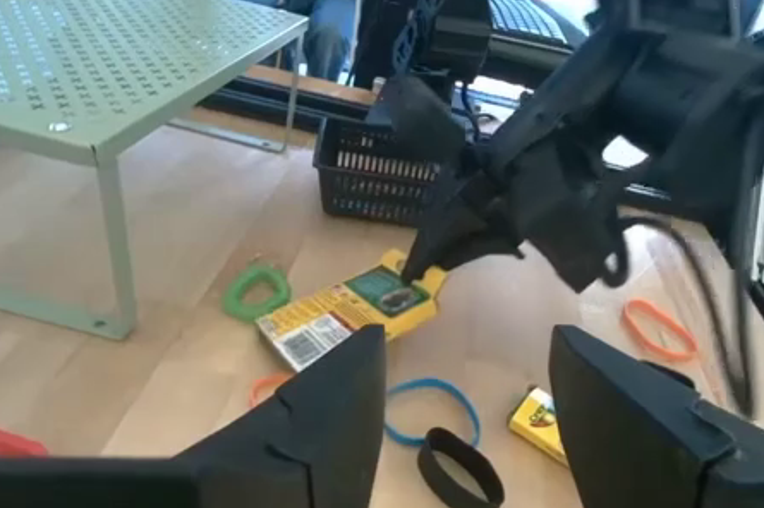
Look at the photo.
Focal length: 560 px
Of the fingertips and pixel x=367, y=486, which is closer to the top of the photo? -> the fingertips
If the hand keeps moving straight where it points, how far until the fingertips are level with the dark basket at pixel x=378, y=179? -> 0.363 m
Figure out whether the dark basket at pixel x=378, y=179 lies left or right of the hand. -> left
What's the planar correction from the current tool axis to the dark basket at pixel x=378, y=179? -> left by 0.042 m, then down by 0.044 m
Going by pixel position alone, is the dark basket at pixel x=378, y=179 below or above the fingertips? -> above
